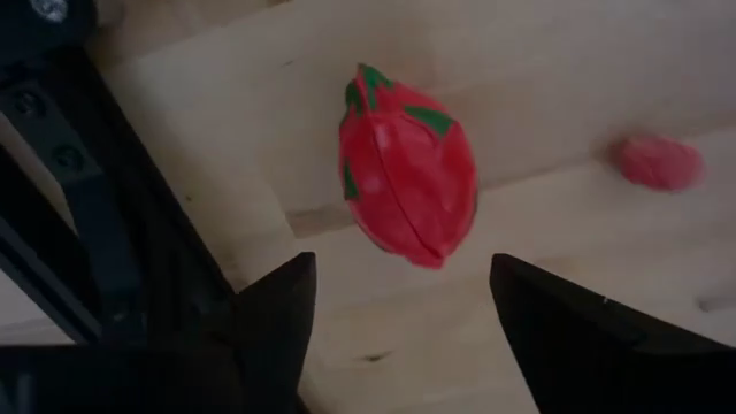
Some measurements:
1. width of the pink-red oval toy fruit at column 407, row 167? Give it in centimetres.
4.9
